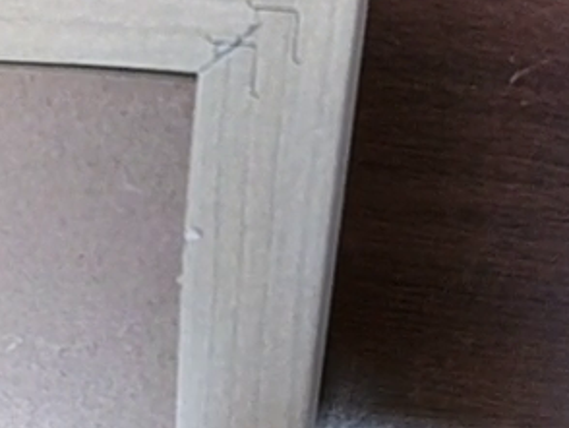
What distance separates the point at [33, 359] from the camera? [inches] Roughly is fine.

approximately 4 in

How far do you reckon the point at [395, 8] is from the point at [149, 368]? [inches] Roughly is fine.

approximately 3 in

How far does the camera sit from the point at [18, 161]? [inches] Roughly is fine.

approximately 4 in

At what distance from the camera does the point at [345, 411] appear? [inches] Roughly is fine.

approximately 4 in

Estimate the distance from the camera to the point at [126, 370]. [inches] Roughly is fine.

approximately 4 in

